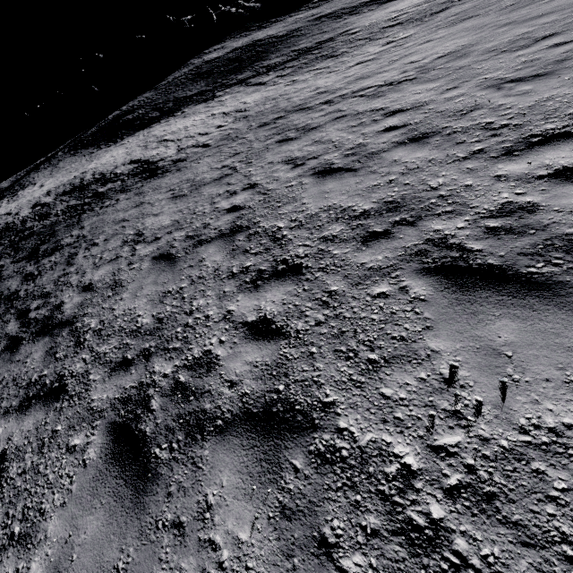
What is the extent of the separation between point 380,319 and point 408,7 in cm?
3256

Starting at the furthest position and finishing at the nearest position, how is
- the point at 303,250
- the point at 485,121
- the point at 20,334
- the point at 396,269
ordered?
1. the point at 20,334
2. the point at 485,121
3. the point at 303,250
4. the point at 396,269

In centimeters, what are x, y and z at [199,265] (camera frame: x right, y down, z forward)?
(-167, -40, 548)

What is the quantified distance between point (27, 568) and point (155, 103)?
42.3 m

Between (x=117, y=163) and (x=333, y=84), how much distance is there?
1557cm

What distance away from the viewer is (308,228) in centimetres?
484

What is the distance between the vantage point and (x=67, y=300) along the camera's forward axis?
7086 millimetres

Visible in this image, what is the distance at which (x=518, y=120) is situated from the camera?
4.71 metres

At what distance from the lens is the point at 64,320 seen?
20.8 feet

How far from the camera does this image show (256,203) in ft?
21.3

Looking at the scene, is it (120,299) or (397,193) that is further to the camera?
(120,299)

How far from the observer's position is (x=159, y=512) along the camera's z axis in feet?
8.27

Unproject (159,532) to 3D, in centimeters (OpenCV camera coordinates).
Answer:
(-106, 206, 241)

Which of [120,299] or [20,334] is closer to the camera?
[120,299]

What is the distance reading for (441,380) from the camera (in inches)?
92.4

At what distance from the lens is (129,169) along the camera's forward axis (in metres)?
18.0

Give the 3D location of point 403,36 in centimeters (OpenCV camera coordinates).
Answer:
(663, -1421, 1627)

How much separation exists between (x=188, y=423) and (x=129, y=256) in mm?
5713

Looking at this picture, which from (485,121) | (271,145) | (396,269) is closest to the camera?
(396,269)

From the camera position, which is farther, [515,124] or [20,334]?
[20,334]

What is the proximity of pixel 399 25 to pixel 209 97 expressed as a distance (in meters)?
17.5

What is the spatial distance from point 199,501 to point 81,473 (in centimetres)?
169

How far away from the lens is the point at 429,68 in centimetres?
915
